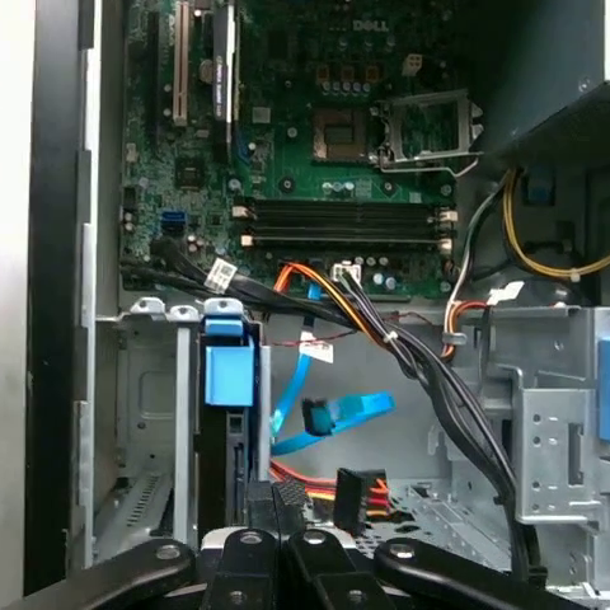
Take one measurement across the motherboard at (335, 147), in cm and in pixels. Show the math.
Real span ≈ 24.6 cm
Endpoints: (125, 142), (472, 151)
Span in pixels = √((472 − 125)² + (151 − 142)²) = 347 px
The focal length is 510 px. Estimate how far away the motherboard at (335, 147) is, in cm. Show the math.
Distance = focal length × real span / span in pixels = 510 × 24.6 / 347 = 36.2 cm
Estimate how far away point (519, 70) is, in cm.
30.2
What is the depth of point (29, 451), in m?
0.21
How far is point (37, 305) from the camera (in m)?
0.21
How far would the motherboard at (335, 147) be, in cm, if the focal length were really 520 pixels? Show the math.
Distance = focal length × real span / span in pixels = 520 × 24.6 / 347 = 36.9 cm
